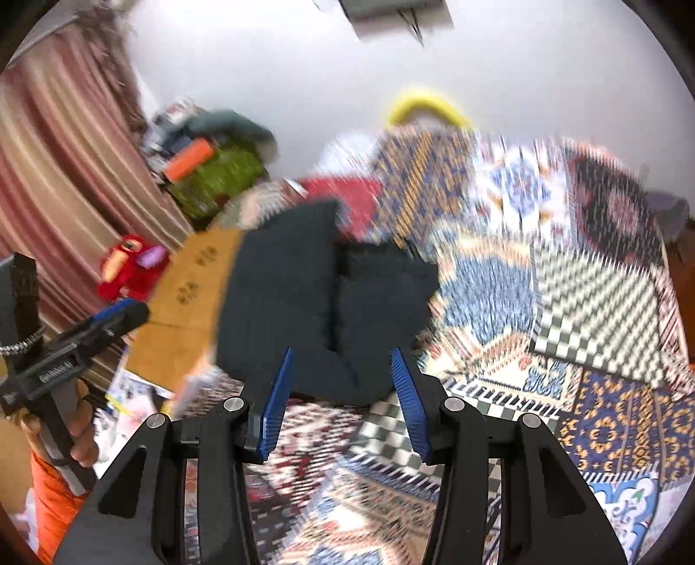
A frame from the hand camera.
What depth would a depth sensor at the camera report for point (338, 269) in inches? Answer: 12.5 inches
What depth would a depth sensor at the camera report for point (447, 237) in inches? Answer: 13.7 inches
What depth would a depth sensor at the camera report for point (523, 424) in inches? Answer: 2.4 inches
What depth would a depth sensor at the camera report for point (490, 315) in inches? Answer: 9.9 inches
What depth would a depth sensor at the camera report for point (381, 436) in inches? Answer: 9.3 inches
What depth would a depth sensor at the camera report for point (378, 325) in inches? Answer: 10.5 inches
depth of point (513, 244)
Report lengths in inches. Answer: 12.3 inches
